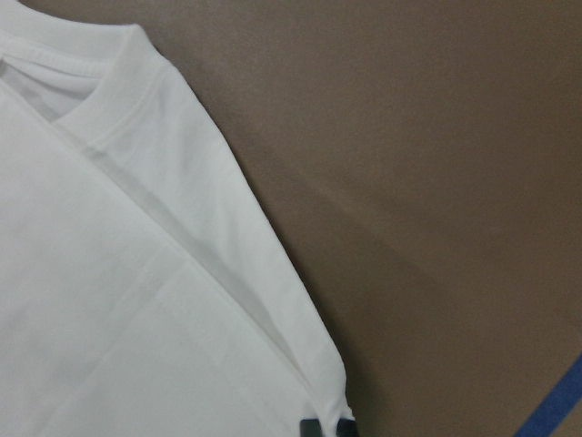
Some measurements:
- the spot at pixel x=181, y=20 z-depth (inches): 8
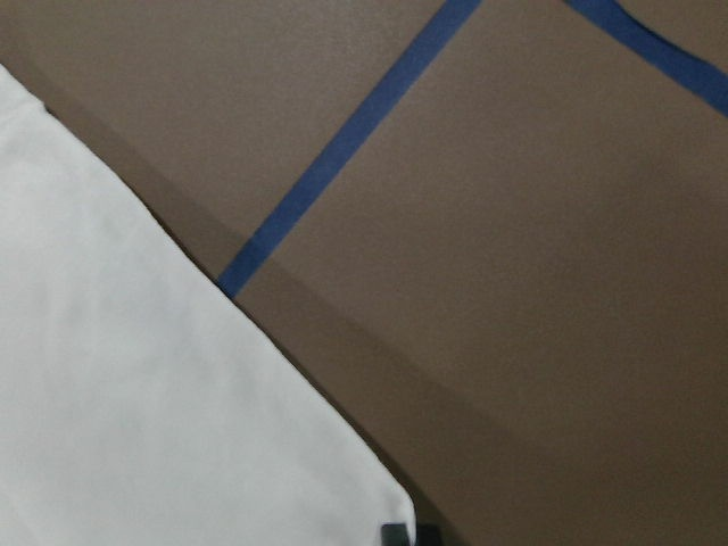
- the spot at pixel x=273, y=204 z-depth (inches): 8
